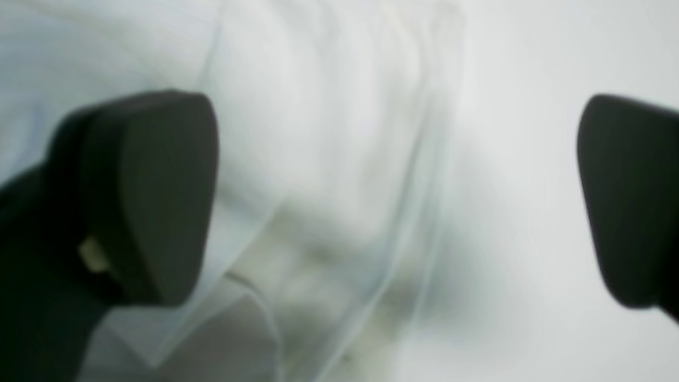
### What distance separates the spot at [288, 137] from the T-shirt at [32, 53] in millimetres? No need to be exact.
90 millimetres

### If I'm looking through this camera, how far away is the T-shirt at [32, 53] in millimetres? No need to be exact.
181 millimetres

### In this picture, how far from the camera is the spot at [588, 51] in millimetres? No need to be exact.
215 millimetres

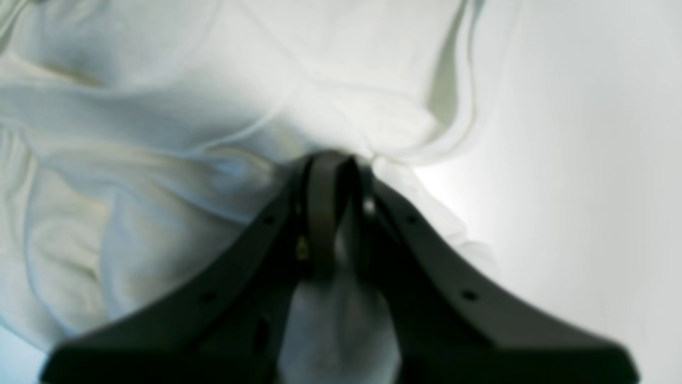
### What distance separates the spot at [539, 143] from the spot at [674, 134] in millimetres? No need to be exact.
64 millimetres

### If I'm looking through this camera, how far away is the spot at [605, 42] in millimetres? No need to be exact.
133 millimetres

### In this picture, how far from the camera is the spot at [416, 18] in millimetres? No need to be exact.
131 millimetres

